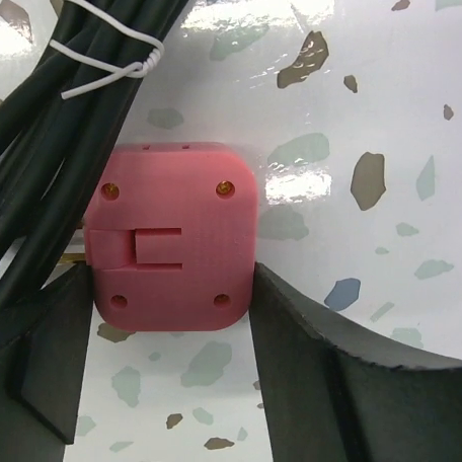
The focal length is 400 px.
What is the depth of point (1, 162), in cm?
12.0
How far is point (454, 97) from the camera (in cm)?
13.0
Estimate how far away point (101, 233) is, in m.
0.13
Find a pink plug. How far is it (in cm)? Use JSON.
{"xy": [170, 221], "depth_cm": 12.5}
